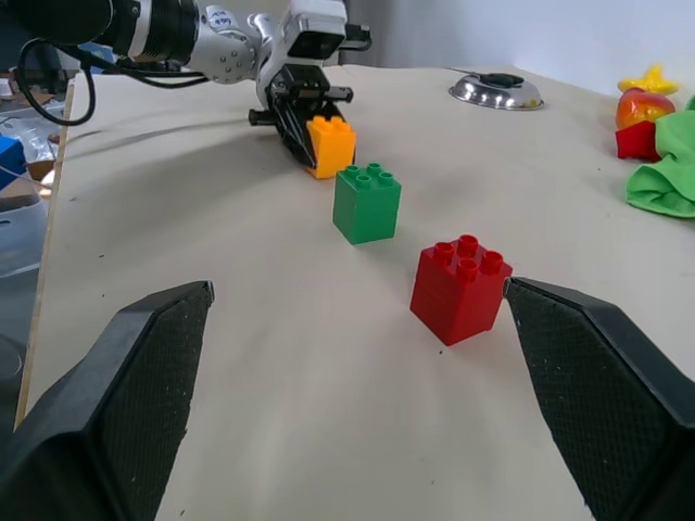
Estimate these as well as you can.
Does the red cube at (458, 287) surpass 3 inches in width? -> no
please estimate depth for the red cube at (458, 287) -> 19.0 centimetres
